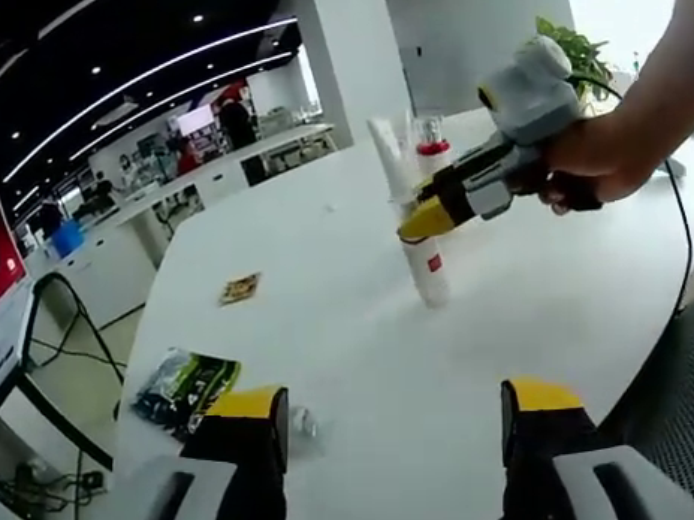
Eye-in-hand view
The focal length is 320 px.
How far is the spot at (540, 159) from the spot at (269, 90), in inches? 224.7 in.
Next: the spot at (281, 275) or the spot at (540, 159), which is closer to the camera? The spot at (540, 159).
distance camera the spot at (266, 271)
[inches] 19.4 in.
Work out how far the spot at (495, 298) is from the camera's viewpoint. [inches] 11.4 in.
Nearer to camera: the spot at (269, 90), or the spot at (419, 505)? The spot at (419, 505).
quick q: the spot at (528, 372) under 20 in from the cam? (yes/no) Yes.
